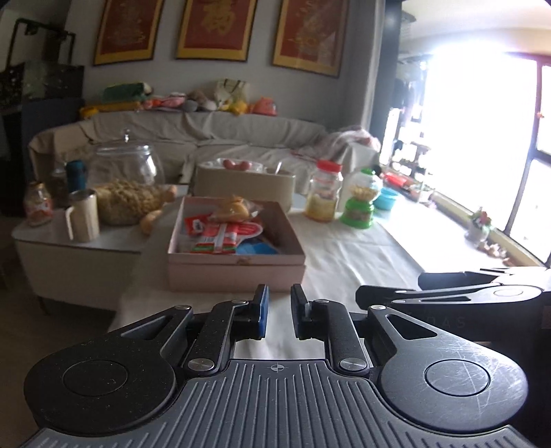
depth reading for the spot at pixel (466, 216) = 2.48 meters
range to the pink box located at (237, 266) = 0.35 meters
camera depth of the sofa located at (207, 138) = 2.07 meters
